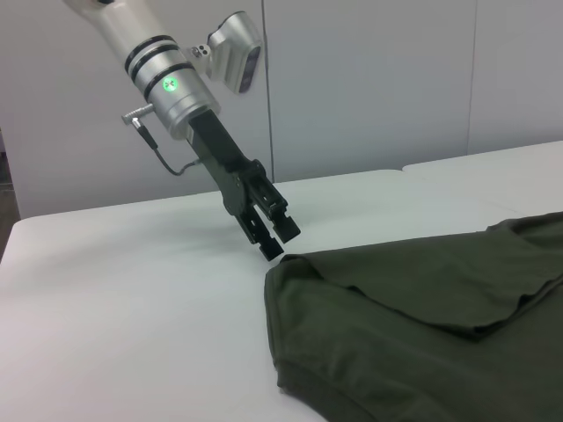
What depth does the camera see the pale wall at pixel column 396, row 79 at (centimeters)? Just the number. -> 94
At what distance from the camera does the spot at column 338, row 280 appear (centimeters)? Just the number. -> 49
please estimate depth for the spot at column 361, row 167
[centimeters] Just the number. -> 97
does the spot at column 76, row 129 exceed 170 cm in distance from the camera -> No
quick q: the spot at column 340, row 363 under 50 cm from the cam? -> Yes
